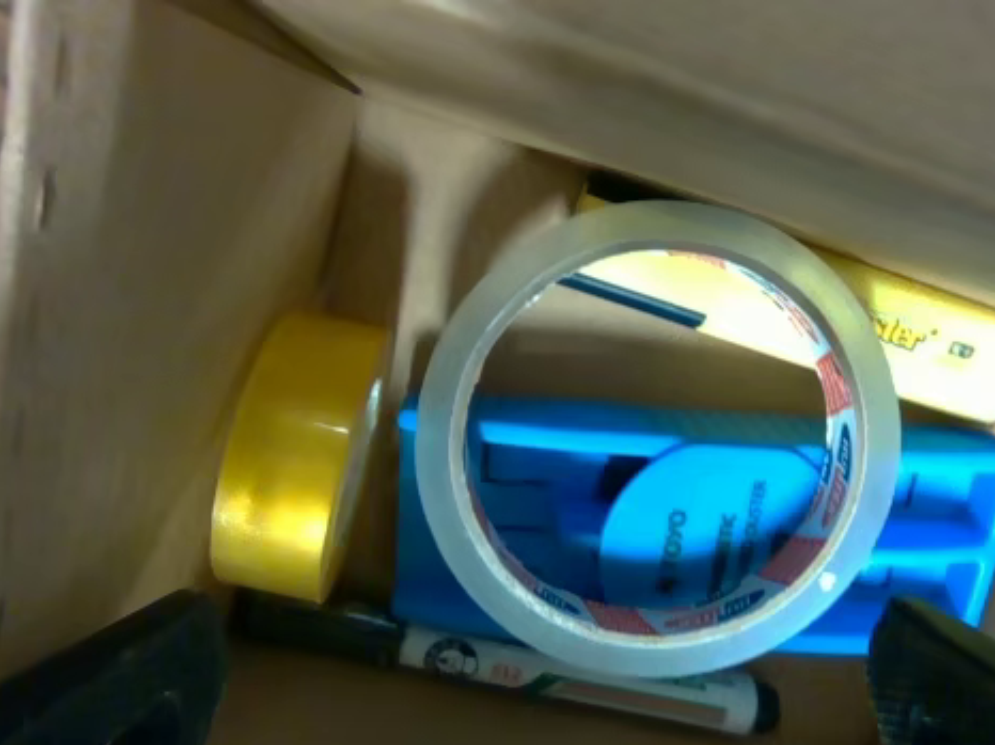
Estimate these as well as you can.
Query: How about the tape roll at x=609, y=639, does it exceed 3.9 cm across? Write 1 for yes and 0 for no.
Result: 1
Query: Which is further into the scene, the box at x=229, y=191 or the tape roll at x=609, y=639?
Result: the tape roll
